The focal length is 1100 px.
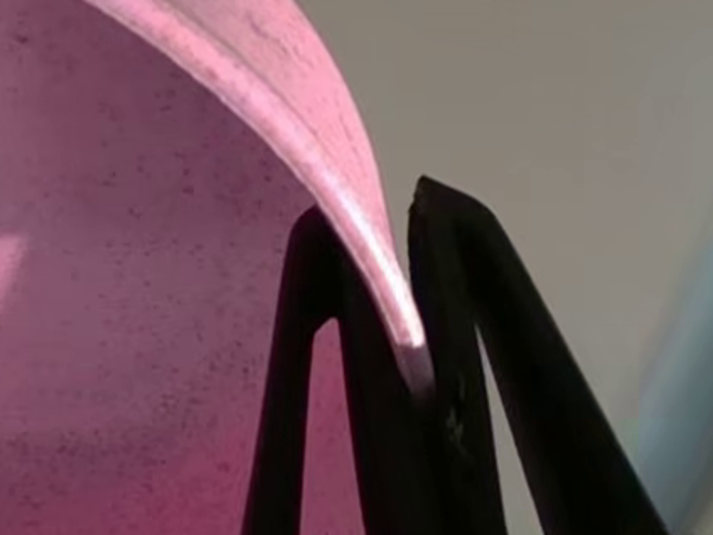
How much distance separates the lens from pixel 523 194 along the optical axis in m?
0.31

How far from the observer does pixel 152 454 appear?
0.591 ft

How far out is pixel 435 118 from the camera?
0.30 metres

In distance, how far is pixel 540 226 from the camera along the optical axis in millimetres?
308

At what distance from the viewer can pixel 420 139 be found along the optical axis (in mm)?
310

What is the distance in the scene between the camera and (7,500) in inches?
7.08

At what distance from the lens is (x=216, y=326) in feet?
0.57

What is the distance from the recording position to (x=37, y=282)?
0.591 ft

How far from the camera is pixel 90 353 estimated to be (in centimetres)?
18.3
